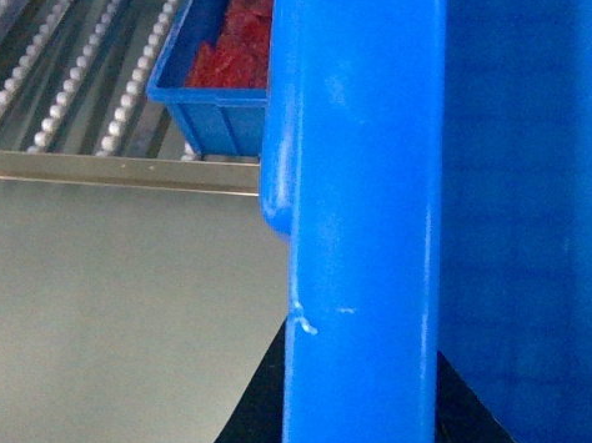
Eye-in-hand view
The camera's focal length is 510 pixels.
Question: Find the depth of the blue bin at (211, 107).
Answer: About 78.1 centimetres.

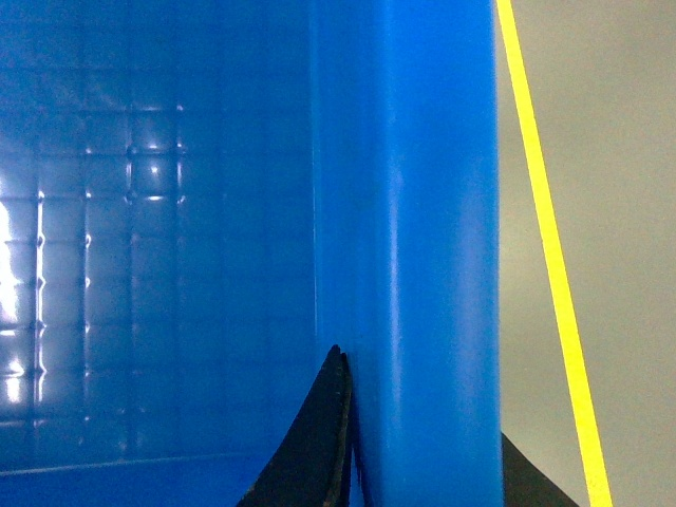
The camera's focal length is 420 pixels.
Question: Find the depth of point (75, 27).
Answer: About 21.3 centimetres.

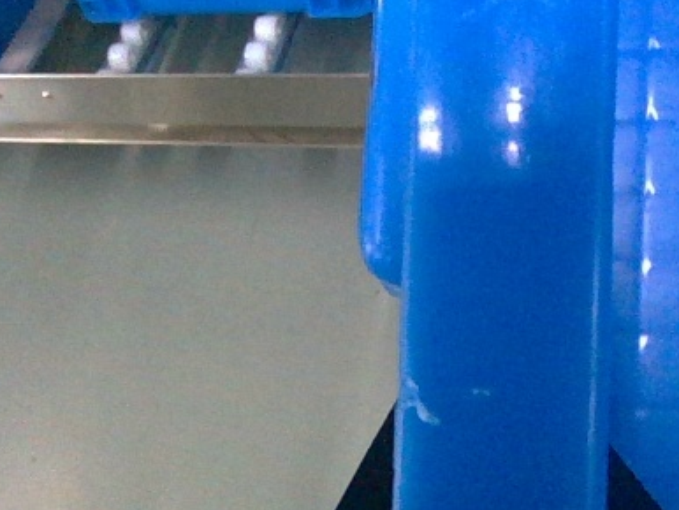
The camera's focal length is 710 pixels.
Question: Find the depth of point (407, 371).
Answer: About 6.2 centimetres.

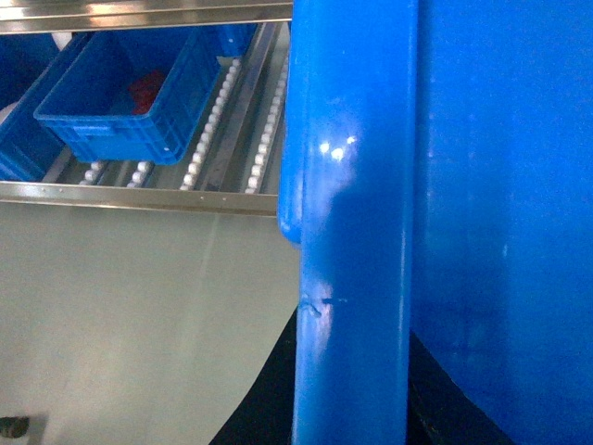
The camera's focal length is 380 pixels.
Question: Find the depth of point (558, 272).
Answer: About 20.6 centimetres.

